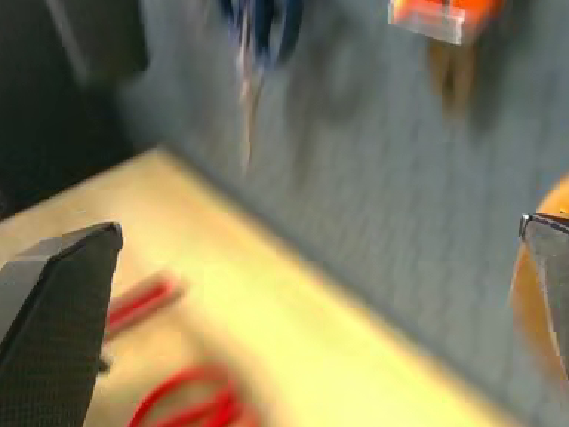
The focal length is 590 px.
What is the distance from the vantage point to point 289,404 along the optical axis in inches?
15.60

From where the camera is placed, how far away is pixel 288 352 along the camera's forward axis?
43.0 centimetres

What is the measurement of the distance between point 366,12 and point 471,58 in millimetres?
78

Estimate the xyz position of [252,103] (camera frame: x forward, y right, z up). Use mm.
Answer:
(387, -21, 74)

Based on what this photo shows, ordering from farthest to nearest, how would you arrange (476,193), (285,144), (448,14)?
(285,144), (476,193), (448,14)

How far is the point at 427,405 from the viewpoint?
382mm

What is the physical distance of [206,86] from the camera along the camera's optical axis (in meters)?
0.515

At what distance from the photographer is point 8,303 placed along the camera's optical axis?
0.073 metres

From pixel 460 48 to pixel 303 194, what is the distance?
228 millimetres

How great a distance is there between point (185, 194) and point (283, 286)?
18.0 centimetres

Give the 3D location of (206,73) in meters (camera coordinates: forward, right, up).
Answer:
(0.500, -0.068, 0.121)

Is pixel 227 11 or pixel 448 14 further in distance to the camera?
pixel 227 11

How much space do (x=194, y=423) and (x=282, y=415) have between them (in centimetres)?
5.8

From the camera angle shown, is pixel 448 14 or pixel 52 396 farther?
pixel 448 14

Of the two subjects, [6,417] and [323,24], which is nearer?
[6,417]

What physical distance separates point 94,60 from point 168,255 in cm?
18.4

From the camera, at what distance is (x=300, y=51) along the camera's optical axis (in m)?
0.369

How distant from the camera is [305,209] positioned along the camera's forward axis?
46.6 cm

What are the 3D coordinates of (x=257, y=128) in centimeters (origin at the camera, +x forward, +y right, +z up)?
(47.1, -2.2, 6.9)

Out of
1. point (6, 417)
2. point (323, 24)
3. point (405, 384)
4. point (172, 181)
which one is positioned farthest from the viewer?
point (172, 181)

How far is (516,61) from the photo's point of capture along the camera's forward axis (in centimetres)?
24.5

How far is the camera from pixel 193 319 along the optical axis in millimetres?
468

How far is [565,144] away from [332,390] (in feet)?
0.753
